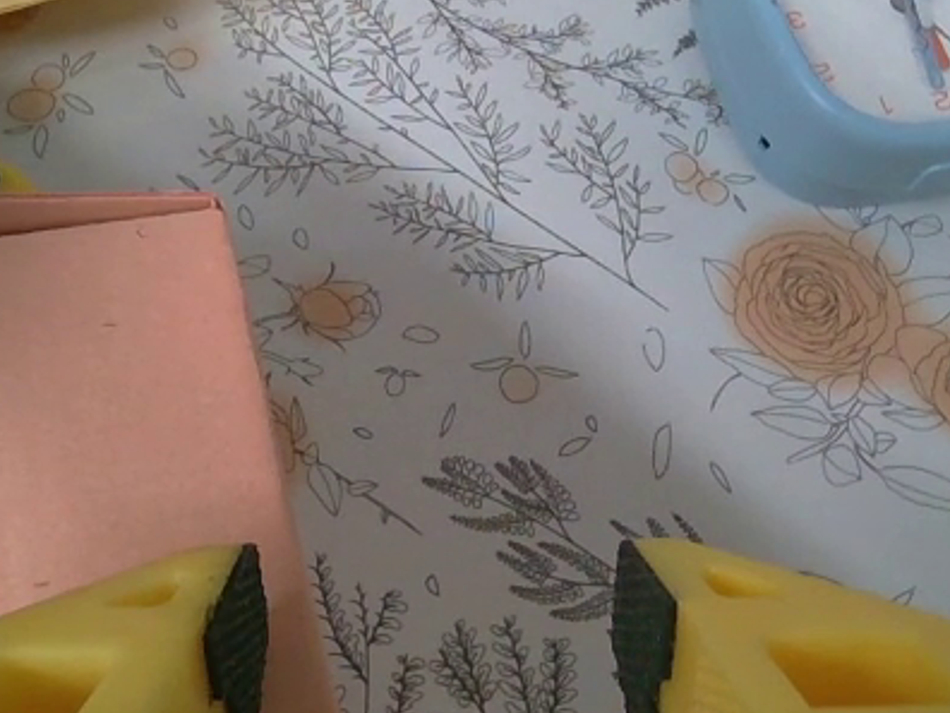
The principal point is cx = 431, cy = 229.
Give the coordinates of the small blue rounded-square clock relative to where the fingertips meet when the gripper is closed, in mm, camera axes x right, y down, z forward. (120, -89, 143)
